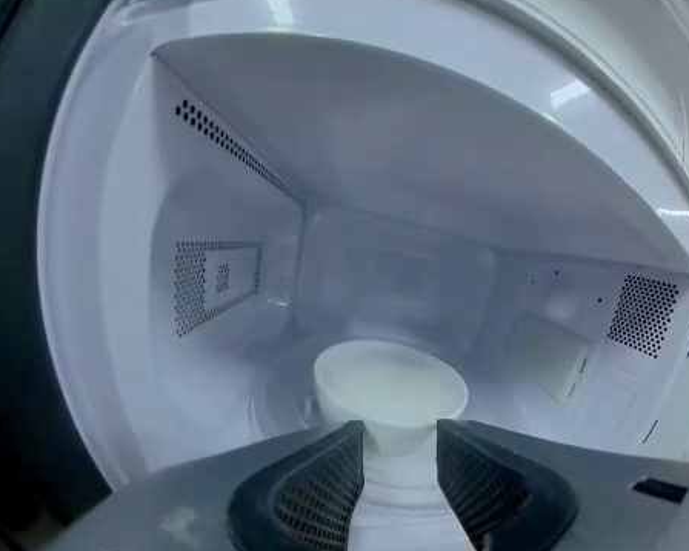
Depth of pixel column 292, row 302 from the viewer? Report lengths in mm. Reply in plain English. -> From the lens, pixel column 292, row 302 is about 304 millimeters away.
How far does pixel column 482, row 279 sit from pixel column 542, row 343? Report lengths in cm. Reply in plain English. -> The real-world distance between pixel column 542, row 343 and pixel column 482, row 279 is approximately 13.4 centimeters.
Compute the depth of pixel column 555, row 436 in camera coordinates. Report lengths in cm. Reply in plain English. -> The camera is separated from pixel column 555, row 436 by 12.5 centimeters.
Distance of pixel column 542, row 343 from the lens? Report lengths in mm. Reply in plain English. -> Measured from the camera, pixel column 542, row 343 is 177 millimeters away.
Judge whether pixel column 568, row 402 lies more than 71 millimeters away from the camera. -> Yes.
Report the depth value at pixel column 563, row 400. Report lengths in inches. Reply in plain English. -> From the viewpoint of this photo, pixel column 563, row 400 is 5.2 inches away.
